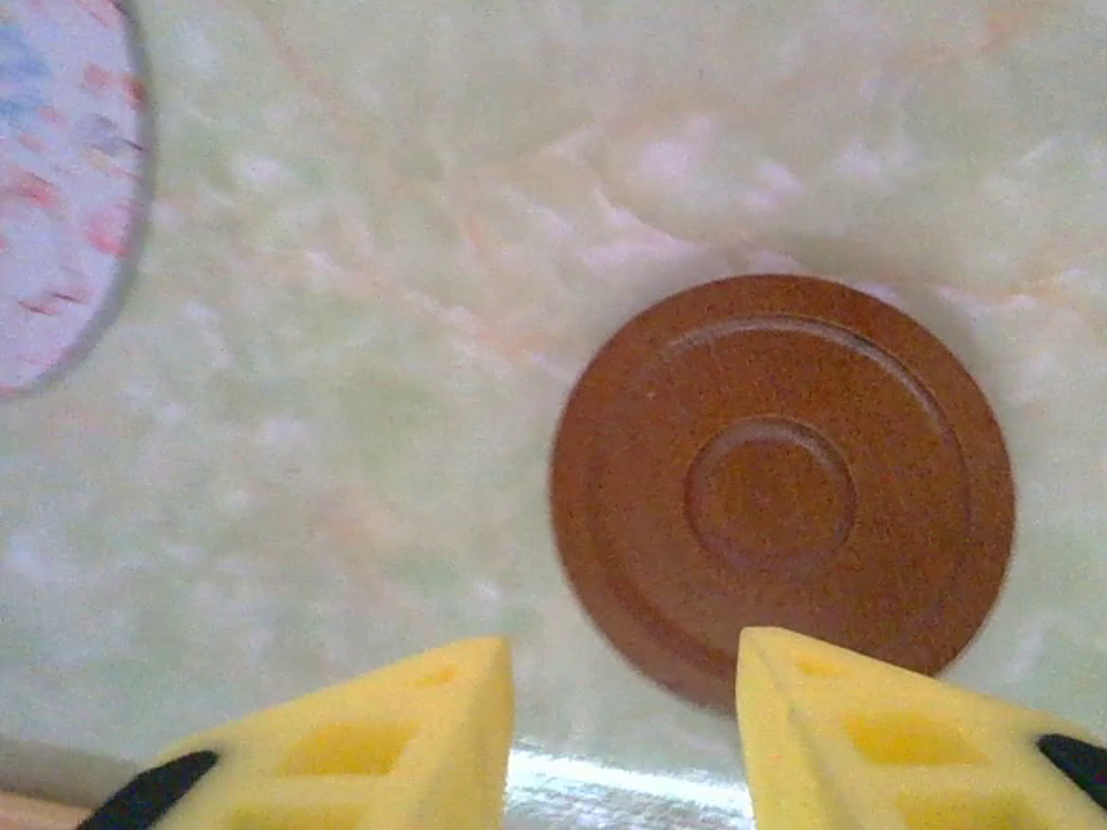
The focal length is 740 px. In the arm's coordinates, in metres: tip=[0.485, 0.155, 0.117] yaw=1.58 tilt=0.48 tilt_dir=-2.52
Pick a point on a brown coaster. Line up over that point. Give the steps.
Brown coaster: at (781, 489)
Where the gripper would land: (731, 507)
Error right in the image ≈ 0.012 m
Error up in the image ≈ 0.005 m
Image right, in the arm's axes = (cos(yaw), sin(yaw)) = (cos(1.58), sin(1.58)) = (-0.009, 1.000)
Image up, in the arm's axes = (-sin(yaw), cos(yaw)) = (-1.000, -0.009)
Move = error right · image right + error up · image up = 0.012 · (-0.009, 1.000) + 0.005 · (-1.000, -0.009) = (-0.005, 0.012) m
New position = tip + move = (0.485, 0.155) + (-0.005, 0.012) = (0.480, 0.167) m
Distance to move = √((-0.005)² + 0.012²) = 0.013 m
Lined up to begin with (within 0.02 m)? 0.013 < 0.02, so yes
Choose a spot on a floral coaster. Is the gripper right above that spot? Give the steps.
Floral coaster: at (57, 167)
Where the gripper would land: (731, 507)
Error right in the image ≈ -0.215 m
Error up in the image ≈ 0.102 m
Image right, in the arm's axes = (cos(yaw), sin(yaw)) = (cos(1.58), sin(1.58)) = (-0.009, 1.000)
Image up, in the arm's axes = (-sin(yaw), cos(yaw)) = (-1.000, -0.009)
Move = error right · image right + error up · image up = -0.215 · (-0.009, 1.000) + 0.102 · (-1.000, -0.009) = (-0.100, -0.216) m
New position = tip + move = (0.485, 0.155) + (-0.100, -0.216) = (0.385, -0.061) m
Distance to move = √((-0.100)² + (-0.216)²) = 0.238 m
Lined up (within 0.02 m)? 0.238 ≥ 0.02, so no
